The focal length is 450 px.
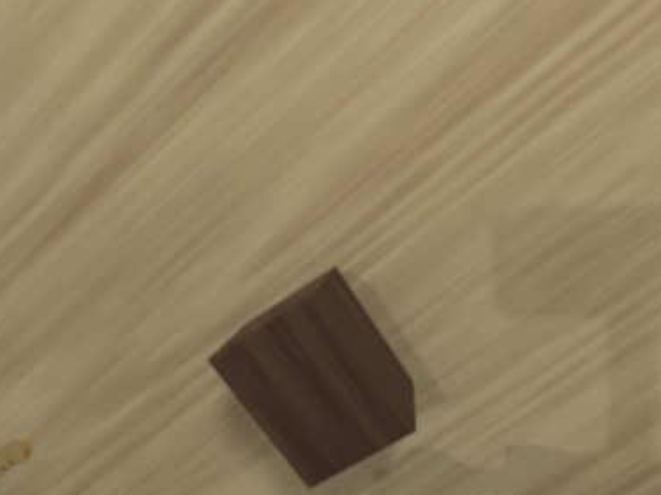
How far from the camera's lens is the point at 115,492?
177mm

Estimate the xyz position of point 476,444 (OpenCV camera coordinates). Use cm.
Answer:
(5.4, 7.2, 15.1)

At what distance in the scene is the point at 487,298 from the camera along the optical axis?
0.143 metres

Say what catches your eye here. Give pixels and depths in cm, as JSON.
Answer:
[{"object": "block", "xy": [319, 379], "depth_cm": 12.0}]

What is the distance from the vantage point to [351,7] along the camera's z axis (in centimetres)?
13.9

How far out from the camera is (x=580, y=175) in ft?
0.439

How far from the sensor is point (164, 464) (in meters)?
0.171

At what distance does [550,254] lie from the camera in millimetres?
138

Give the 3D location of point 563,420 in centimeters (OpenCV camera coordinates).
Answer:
(8.3, 6.1, 14.5)

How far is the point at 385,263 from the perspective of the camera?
147 millimetres

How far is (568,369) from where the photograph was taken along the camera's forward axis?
0.142 metres
